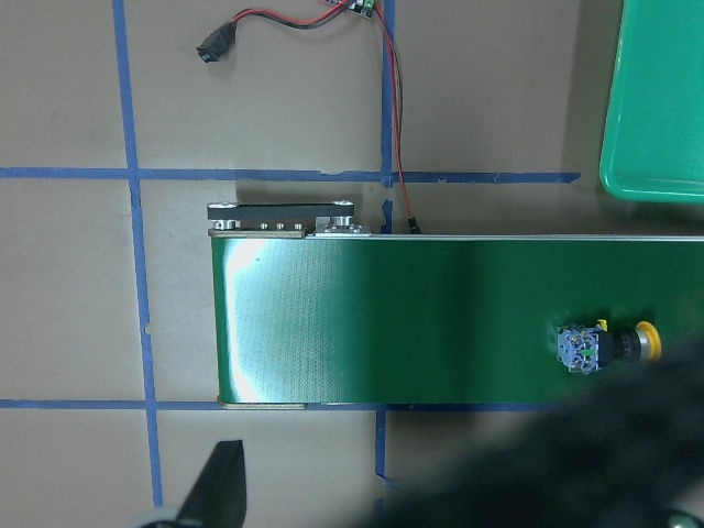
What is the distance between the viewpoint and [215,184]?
0.486 meters

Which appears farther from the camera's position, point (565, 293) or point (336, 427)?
point (336, 427)

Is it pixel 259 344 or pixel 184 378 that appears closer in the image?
pixel 259 344

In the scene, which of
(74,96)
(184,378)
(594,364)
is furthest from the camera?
(184,378)

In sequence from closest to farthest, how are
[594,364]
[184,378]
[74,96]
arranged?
[594,364] → [74,96] → [184,378]

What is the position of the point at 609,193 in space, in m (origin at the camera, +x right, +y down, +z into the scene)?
(0.234, -0.067, 0.469)

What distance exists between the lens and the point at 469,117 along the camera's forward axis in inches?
18.73

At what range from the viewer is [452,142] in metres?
0.481

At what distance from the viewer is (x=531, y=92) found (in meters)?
0.472

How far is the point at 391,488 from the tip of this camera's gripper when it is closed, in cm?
44.0

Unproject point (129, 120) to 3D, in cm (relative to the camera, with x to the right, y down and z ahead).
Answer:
(-21.0, -13.5, 47.3)

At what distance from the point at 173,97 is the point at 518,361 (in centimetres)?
39.3

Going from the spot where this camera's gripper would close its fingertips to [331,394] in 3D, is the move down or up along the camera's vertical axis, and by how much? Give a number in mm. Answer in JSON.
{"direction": "down", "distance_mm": 57}

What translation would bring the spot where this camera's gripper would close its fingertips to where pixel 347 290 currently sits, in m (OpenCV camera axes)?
(-0.019, -0.036, 0.275)

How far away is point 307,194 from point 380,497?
33.9cm

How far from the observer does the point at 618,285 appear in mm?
437

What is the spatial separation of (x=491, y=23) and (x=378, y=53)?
0.341 feet

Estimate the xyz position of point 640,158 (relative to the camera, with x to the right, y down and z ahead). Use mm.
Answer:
(271, -102, 483)

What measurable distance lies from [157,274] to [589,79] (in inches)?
17.72

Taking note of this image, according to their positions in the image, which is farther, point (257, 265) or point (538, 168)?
point (538, 168)

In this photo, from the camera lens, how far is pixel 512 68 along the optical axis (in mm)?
467

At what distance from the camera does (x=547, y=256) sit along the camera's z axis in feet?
1.412

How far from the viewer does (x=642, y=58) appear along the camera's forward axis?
1.522 ft

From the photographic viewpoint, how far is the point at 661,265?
1.423 feet

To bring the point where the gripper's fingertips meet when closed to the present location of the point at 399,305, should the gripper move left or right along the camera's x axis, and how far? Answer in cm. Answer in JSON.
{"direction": "right", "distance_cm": 2.6}

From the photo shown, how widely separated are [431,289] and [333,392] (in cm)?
12.6

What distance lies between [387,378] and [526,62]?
0.314 meters
